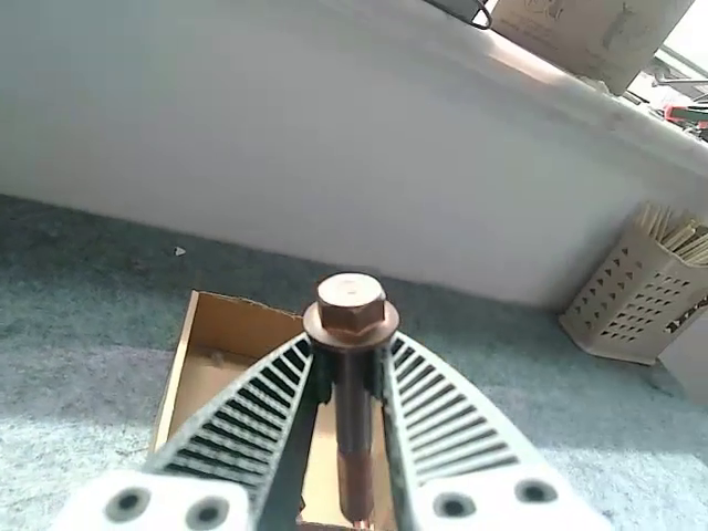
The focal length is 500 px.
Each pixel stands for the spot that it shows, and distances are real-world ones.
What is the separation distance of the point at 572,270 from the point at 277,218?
1.235ft

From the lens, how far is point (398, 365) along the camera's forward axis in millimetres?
111

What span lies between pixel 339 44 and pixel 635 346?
1.630 feet

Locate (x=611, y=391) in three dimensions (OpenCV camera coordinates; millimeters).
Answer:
(297, 146, 578)

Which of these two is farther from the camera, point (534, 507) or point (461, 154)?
point (461, 154)

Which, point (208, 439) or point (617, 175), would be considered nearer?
point (208, 439)

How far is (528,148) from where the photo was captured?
1.624 ft

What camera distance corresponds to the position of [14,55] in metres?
0.359

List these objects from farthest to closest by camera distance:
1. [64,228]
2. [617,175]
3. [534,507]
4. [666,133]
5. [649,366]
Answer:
[649,366]
[617,175]
[666,133]
[64,228]
[534,507]

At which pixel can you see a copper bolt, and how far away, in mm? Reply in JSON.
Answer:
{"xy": [351, 387], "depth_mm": 115}

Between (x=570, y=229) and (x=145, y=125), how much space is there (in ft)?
1.506

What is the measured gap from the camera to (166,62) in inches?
15.12

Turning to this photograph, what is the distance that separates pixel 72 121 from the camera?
15.64 inches

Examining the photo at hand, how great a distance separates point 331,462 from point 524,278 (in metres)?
0.376

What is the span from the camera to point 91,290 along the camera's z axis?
0.381m

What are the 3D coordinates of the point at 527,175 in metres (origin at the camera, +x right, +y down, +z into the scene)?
(0.179, -0.092, 0.517)

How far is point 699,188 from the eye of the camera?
1.869 ft

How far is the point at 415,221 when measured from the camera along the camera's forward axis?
53.3 cm
